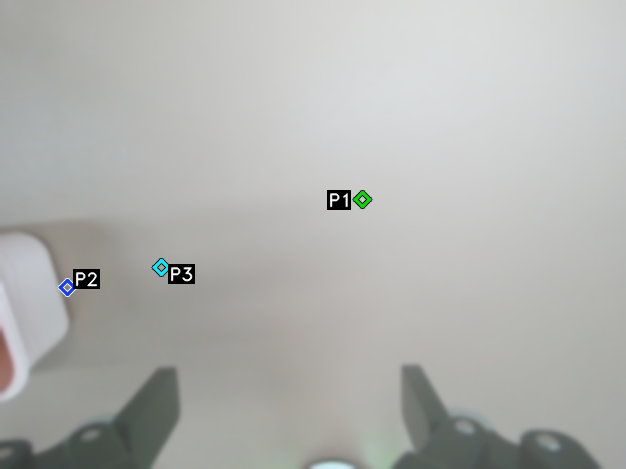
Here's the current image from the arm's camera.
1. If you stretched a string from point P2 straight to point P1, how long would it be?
~508 millimetres
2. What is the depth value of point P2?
~626 millimetres
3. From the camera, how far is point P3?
~612 millimetres
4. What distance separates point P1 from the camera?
~576 millimetres
